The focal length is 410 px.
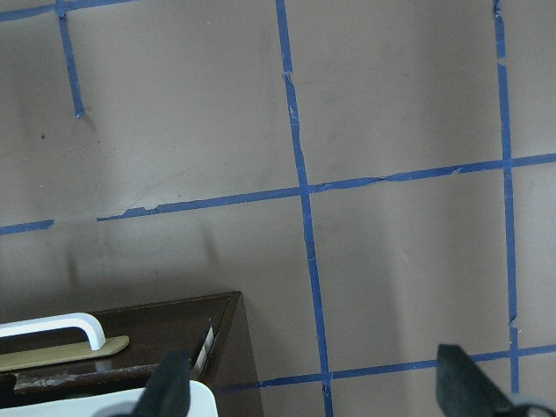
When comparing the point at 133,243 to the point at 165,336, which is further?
the point at 133,243

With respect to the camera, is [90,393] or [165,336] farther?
[165,336]

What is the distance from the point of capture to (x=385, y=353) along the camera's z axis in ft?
1.68

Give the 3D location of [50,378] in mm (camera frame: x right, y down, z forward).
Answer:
(-184, 138, 330)

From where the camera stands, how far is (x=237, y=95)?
465 mm

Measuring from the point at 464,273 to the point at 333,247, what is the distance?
162 mm

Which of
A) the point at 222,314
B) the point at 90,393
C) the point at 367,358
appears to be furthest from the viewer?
the point at 367,358

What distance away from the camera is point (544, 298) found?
0.50 meters

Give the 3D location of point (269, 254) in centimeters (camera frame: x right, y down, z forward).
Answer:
(-1.1, 5.5, 49.3)

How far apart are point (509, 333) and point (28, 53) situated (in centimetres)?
66.0

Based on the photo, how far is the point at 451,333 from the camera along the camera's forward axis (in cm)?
50.6

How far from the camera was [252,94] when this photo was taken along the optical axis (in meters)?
0.46

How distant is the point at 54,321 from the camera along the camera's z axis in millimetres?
368

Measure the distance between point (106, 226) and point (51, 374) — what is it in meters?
0.19

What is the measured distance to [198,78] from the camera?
18.20 inches

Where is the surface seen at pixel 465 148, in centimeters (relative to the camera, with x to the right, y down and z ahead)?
(21.7, -6.9, 47.1)

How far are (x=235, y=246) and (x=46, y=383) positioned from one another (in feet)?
0.77

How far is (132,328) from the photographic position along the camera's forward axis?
0.42m

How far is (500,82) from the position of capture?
1.506 ft

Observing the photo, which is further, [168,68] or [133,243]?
[133,243]

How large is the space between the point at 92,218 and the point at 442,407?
1.473 ft

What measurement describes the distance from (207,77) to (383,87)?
19.9cm

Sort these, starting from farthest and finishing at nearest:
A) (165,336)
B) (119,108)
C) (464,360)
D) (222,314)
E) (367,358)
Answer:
1. (367,358)
2. (119,108)
3. (222,314)
4. (165,336)
5. (464,360)
